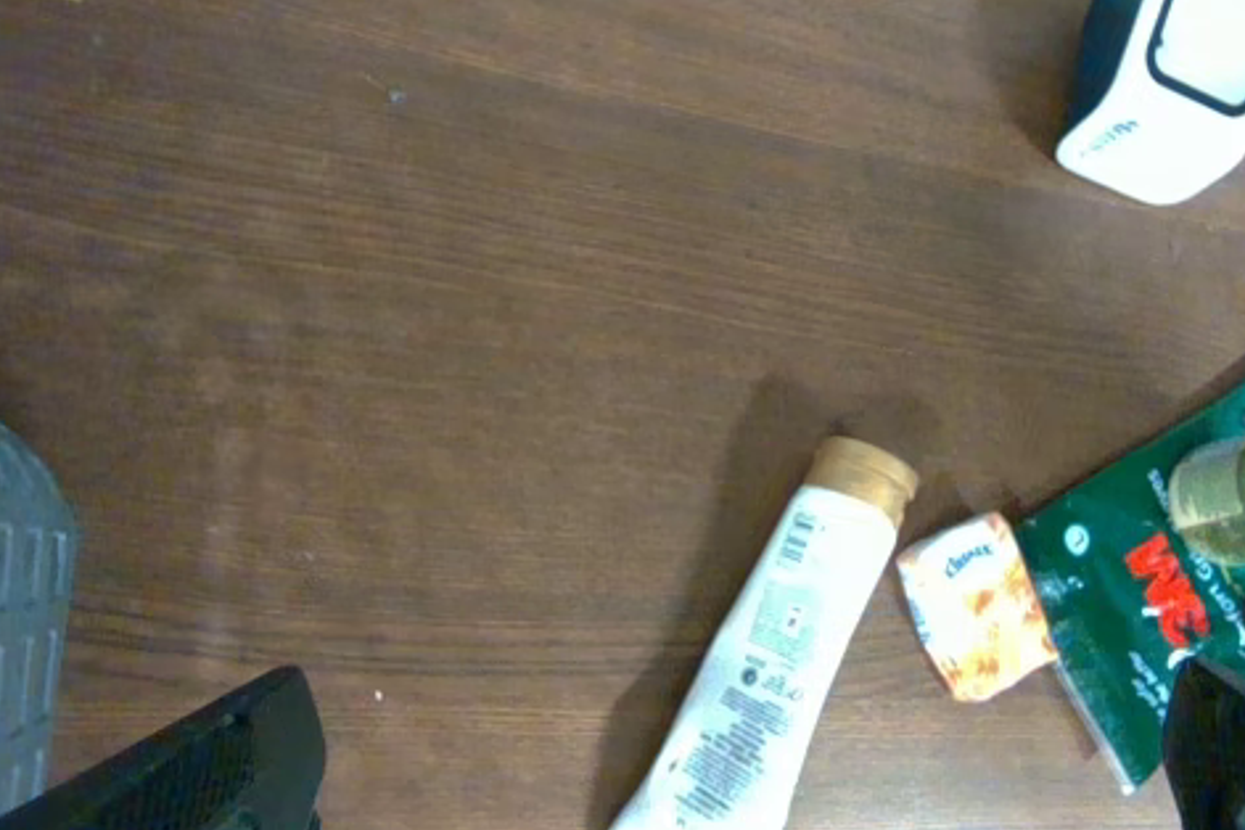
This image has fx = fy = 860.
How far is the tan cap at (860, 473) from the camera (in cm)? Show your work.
True size ≈ 4.5 cm
Edge pixels: (817, 452), (909, 497)
Size in the image = √((909 - 817)² + (497 - 452)²) = 102 px
Depth = focal length · true size / size in the image = 860 · 4.5 / 102 = 37.9 cm
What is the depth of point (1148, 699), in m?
0.435
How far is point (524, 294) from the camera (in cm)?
38.3
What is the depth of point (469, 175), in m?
0.384
